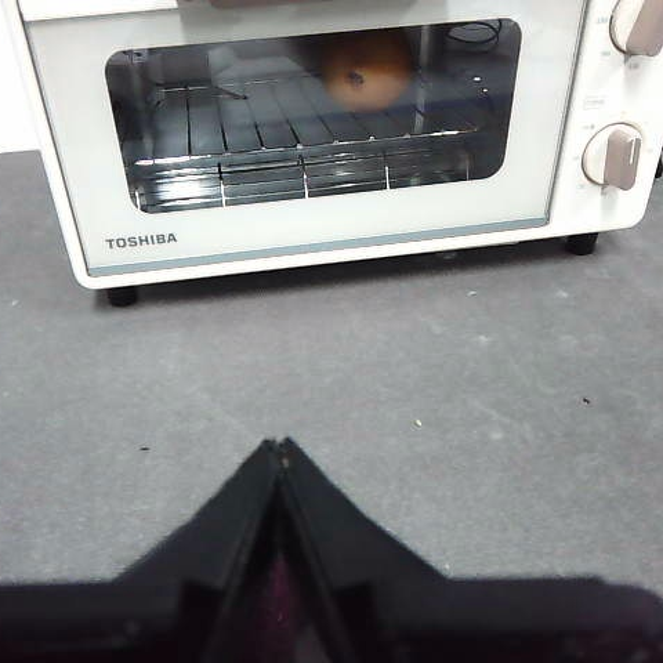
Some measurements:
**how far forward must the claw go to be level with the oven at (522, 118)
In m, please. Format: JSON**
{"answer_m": 0.283}

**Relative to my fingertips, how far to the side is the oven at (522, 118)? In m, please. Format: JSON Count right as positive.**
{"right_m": 0.142}

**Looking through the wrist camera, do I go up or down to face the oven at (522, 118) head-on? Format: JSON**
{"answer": "up"}

